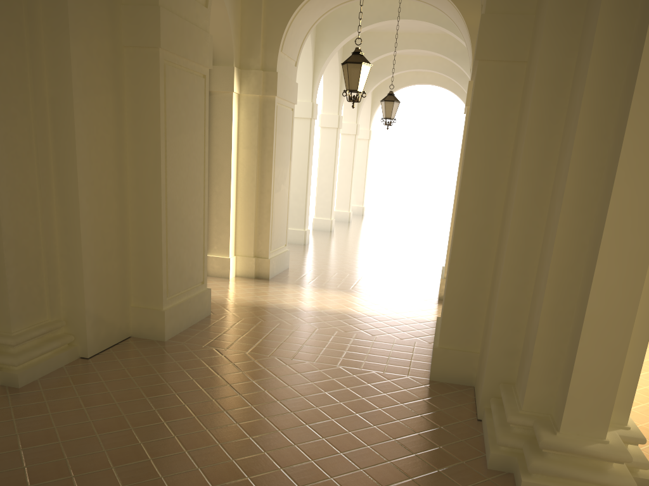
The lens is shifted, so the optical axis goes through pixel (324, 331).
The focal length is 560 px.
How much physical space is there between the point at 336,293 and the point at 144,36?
5.68 m

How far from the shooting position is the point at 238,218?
37.3ft

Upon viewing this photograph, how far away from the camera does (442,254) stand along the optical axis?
16.9 m

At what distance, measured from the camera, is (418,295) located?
11.2 metres

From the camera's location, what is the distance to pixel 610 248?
13.2 ft

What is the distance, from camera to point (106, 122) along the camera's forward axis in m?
6.38

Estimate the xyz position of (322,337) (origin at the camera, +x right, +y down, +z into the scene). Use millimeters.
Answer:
(-23, 90, 8085)

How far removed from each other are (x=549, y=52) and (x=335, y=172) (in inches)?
608

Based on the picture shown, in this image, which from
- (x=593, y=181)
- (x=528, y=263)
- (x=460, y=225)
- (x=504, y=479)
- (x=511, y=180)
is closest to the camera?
(x=593, y=181)

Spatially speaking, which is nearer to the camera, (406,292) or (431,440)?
(431,440)

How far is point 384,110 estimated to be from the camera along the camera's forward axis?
13445 millimetres

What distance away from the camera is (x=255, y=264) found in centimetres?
1158

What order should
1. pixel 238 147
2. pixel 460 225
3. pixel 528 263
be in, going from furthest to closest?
1. pixel 238 147
2. pixel 460 225
3. pixel 528 263

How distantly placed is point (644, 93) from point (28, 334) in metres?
5.96

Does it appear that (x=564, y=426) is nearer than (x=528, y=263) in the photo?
Yes

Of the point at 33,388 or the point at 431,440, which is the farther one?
the point at 33,388

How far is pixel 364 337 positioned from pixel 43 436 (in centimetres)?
463

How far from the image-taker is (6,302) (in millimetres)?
5733

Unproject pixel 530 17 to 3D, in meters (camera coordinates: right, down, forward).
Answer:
(2.05, -3.13, 5.52)

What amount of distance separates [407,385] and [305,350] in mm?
1607

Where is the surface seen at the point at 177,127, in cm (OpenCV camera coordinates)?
(-188, -260, 708)

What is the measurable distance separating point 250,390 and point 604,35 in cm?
448

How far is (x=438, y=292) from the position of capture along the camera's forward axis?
38.2 feet
